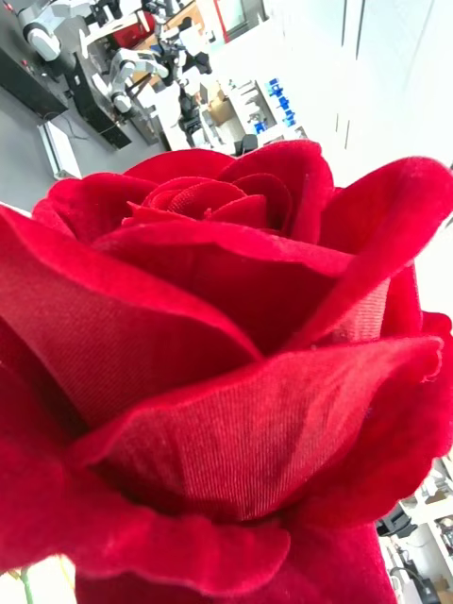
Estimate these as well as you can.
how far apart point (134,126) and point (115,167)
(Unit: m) 1.538m
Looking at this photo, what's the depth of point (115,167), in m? 3.436m
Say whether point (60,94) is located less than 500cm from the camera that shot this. Yes
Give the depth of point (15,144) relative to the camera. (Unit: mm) 2030mm
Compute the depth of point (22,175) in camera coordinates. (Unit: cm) 198.2cm
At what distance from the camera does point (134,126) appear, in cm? 463.6cm
